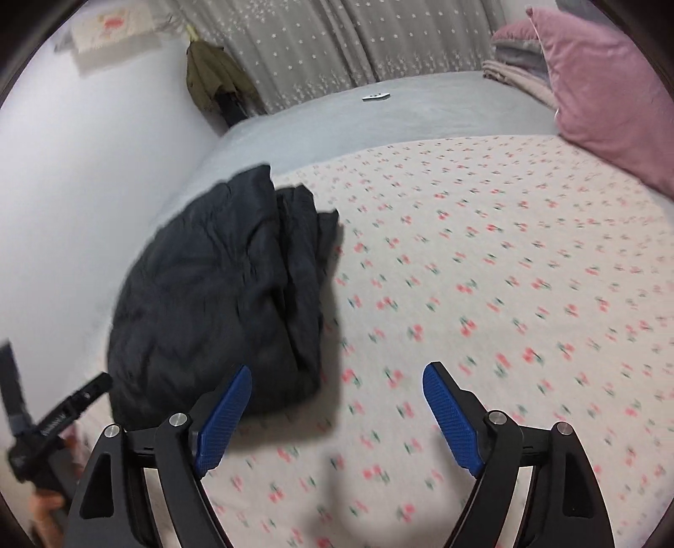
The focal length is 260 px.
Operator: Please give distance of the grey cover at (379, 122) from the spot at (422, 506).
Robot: 69.6 cm
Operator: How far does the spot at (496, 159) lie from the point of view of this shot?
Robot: 30.8 cm
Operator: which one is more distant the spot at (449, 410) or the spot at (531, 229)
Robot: the spot at (531, 229)
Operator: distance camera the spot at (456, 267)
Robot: 22.9 cm
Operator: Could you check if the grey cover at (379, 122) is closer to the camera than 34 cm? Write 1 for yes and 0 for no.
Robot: 0
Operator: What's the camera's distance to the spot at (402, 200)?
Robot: 31.4 cm
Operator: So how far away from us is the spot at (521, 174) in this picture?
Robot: 27.1 cm
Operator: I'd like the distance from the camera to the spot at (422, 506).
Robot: 12.4 cm
